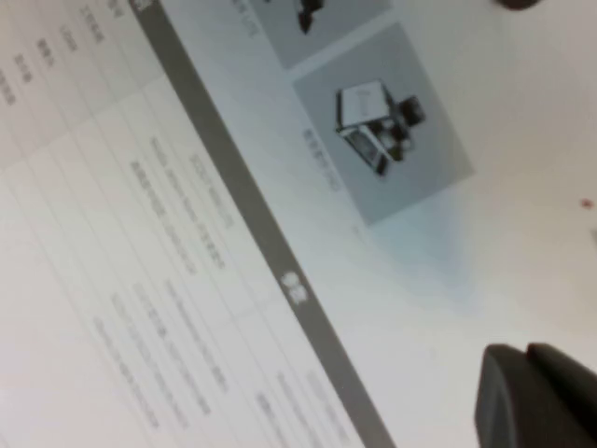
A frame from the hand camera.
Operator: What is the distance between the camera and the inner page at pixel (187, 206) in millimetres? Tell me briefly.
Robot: The camera is 142 mm from the inner page at pixel (187, 206).
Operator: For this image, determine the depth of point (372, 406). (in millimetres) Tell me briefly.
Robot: Looks like 141 mm.
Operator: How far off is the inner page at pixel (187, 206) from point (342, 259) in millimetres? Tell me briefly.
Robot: Looks like 41 mm.
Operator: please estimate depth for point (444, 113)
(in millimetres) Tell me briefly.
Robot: The camera is 133 mm from point (444, 113).
